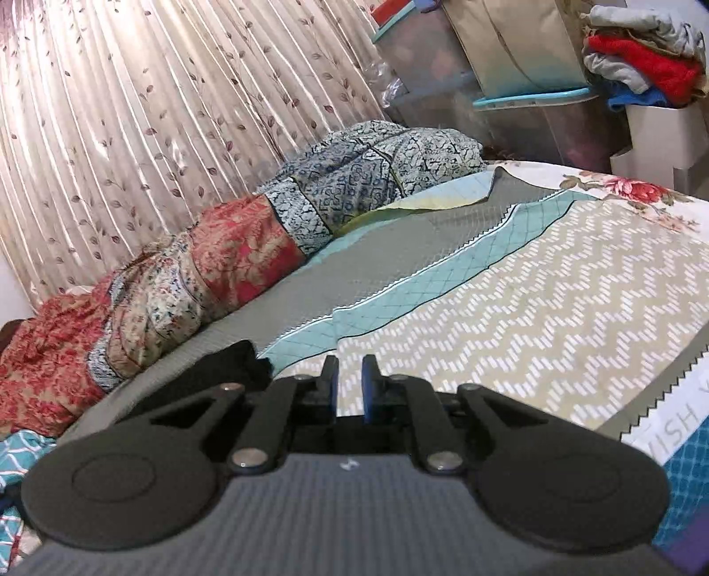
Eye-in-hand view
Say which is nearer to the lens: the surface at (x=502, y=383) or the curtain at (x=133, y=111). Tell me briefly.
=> I'd say the surface at (x=502, y=383).
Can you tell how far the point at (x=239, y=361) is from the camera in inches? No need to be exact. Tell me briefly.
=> Roughly 15 inches.
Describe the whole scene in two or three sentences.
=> A black gripper is in front of a bed covered in patterned, patchwork-style fabric, with a long bundle of red, blue and beige patterned cloth along its far side. A pale curtain with a leaf pattern hangs behind the bed. Storage bins and a pile of folded clothes are stacked at the upper right.
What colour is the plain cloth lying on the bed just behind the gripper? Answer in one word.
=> Black
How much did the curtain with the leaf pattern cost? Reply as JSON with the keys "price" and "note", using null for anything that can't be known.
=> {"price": null, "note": "The photo does not show what the curtain cost."}
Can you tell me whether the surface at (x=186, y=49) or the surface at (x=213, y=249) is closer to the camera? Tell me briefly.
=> Closer: the surface at (x=213, y=249)
